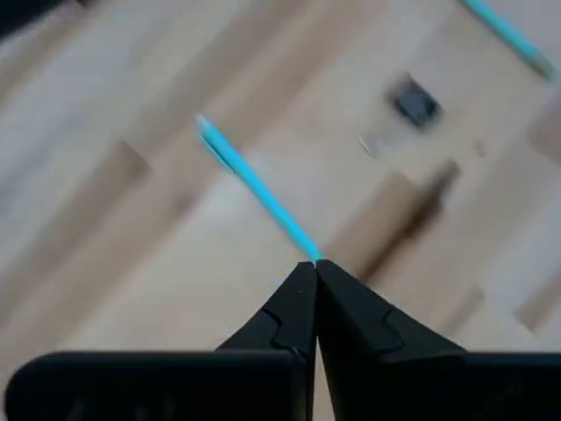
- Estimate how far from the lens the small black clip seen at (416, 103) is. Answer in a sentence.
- From the lens, the small black clip seen at (416, 103) is about 26.0 centimeters away.
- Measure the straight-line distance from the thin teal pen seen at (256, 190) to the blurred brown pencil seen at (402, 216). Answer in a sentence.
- The segment joining the thin teal pen seen at (256, 190) and the blurred brown pencil seen at (402, 216) has a length of 10.2 centimeters.
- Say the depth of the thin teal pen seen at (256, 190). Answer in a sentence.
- From the look of it, the thin teal pen seen at (256, 190) is 26.9 centimeters from the camera.
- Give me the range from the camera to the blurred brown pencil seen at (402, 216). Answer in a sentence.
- The camera sees the blurred brown pencil seen at (402, 216) at a depth of 25.7 centimeters.
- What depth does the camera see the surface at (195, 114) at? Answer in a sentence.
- From the look of it, the surface at (195, 114) is 28.4 centimeters from the camera.
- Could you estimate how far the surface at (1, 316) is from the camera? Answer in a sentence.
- The camera is separated from the surface at (1, 316) by 27.0 centimeters.
